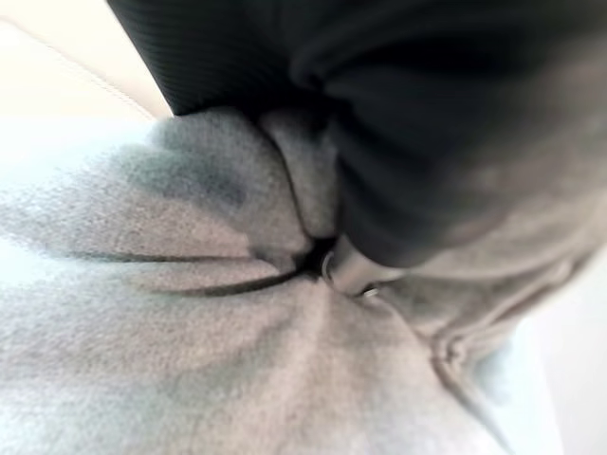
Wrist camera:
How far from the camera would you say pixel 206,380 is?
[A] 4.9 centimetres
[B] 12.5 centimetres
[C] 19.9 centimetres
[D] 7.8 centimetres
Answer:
D
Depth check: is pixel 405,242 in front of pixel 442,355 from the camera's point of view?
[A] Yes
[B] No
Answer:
A
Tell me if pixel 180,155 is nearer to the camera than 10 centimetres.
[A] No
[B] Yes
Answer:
B
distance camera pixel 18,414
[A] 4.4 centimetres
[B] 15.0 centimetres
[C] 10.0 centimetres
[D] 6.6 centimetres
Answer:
D
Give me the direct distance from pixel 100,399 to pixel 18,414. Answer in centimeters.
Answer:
1.6 centimetres
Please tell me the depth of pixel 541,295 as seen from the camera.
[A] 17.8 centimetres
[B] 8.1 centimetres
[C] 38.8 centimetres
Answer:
B
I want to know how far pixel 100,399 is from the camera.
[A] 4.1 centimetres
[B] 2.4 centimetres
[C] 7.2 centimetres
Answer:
C
